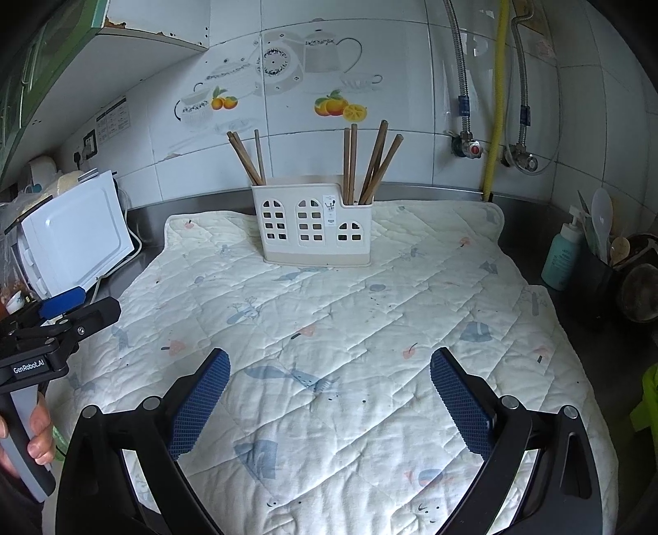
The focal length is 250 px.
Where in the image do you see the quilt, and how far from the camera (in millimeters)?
(329, 329), 306 millimeters

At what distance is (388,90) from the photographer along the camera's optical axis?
36.8 centimetres

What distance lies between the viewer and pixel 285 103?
1.327ft

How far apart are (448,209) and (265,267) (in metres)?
0.37

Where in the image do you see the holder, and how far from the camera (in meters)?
(314, 230), 0.400 meters

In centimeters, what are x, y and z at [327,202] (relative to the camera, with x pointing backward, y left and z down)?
(-36.9, 0.2, -11.7)

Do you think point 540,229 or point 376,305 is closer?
point 376,305

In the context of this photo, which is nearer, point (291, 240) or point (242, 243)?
point (291, 240)

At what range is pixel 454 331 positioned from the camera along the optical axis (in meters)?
0.28

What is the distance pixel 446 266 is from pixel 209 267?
1.431 feet

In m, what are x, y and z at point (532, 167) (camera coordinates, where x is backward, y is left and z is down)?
(-0.322, -0.382, -0.210)

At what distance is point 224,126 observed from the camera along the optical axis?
0.44 metres

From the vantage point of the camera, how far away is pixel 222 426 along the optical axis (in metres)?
0.20

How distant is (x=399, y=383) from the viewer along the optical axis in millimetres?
233

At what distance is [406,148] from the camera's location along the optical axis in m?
0.43

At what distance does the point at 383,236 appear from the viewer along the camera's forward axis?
498 mm

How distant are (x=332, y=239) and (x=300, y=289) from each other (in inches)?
3.81

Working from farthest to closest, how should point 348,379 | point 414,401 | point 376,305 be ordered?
point 376,305 > point 348,379 > point 414,401

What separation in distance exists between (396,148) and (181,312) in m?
0.38
